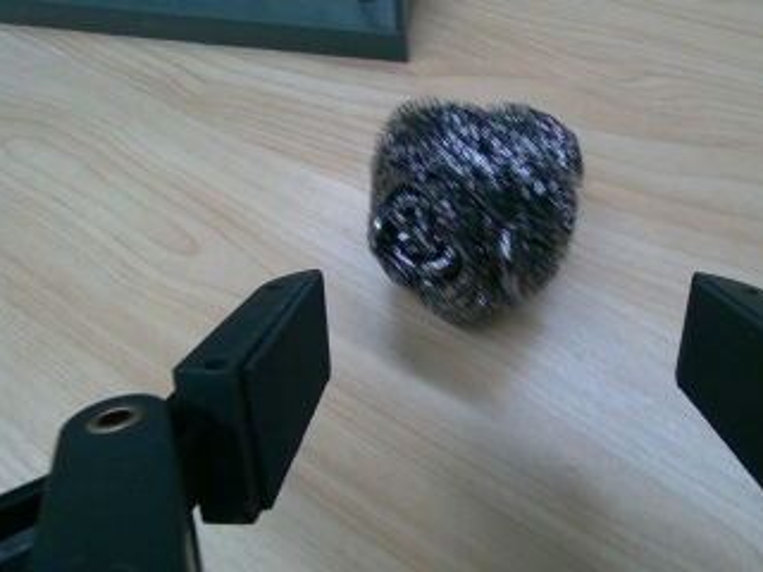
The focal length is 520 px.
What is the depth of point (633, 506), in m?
0.130
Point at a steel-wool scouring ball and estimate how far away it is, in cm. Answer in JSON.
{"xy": [475, 168], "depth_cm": 12.2}
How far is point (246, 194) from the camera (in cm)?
18.2
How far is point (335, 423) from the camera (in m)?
0.141
